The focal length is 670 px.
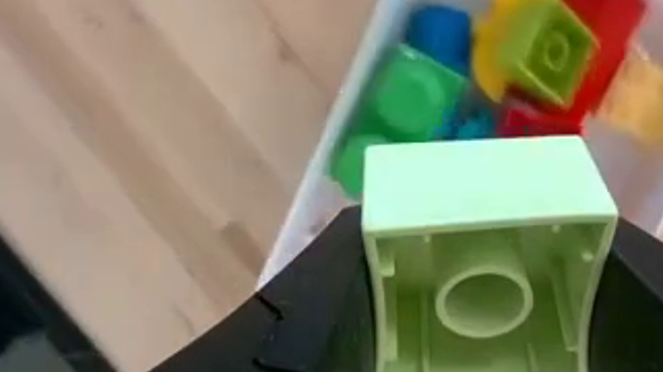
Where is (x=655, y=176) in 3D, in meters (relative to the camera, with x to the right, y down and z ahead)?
(0.150, -0.004, 0.295)

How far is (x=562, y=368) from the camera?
0.10m

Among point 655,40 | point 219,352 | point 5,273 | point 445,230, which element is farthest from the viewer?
point 5,273

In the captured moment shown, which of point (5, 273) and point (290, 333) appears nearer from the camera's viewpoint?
point (290, 333)

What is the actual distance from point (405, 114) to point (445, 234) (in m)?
0.16

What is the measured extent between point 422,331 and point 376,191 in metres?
0.02

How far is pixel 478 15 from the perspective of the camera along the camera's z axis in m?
0.30

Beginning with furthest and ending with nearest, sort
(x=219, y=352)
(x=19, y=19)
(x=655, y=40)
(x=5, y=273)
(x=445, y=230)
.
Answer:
(x=5, y=273), (x=19, y=19), (x=655, y=40), (x=445, y=230), (x=219, y=352)

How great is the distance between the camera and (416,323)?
4.00 inches

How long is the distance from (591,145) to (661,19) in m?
0.07

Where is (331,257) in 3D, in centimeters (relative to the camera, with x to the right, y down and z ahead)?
(0.0, 0.9, 8.7)

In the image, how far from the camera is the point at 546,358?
0.328 ft

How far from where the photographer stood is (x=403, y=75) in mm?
250

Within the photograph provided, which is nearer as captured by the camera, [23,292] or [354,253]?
[354,253]

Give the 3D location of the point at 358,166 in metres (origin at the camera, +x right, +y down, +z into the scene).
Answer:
(0.011, -0.008, 0.261)

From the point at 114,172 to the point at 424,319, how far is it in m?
0.29

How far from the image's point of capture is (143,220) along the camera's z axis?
0.36 meters

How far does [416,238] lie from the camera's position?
0.09 m

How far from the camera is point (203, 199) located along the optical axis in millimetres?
356

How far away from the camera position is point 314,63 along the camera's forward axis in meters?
0.33

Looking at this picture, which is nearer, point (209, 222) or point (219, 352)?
point (219, 352)

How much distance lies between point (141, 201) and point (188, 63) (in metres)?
0.08

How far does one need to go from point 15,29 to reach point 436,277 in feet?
1.05
